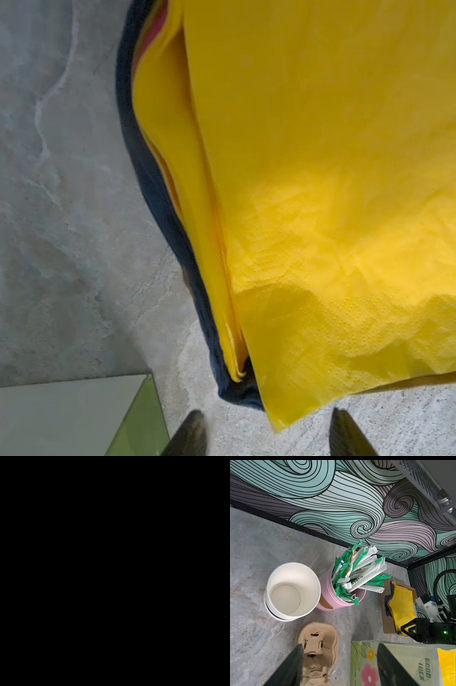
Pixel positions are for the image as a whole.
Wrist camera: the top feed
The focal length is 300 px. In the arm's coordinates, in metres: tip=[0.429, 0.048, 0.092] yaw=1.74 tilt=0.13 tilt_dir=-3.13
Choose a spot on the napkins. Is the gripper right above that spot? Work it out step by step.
Napkins: pixel (402, 181)
Where the gripper would land: (261, 379)
Gap right in the picture ~ 0.054 m
Gap up in the picture ~ 0.068 m
Picture right, in the arm's axes = (cos(yaw), sin(yaw)) = (cos(1.74), sin(1.74)) = (-0.168, 0.986)
Picture up, in the arm's axes = (-sin(yaw), cos(yaw)) = (-0.986, -0.168)
Move = gap right * picture right + gap up * picture up = 0.054 * (-0.168, 0.986) + 0.068 * (-0.986, -0.168) = (-0.076, 0.042) m
Goal = tip + move = (0.429, 0.048) + (-0.076, 0.042) = (0.353, 0.090) m
Distance to move = sqrt((-0.076)**2 + 0.042**2) = 0.087 m
Lined up (within 0.02 m)? 0.087 >= 0.02, so no
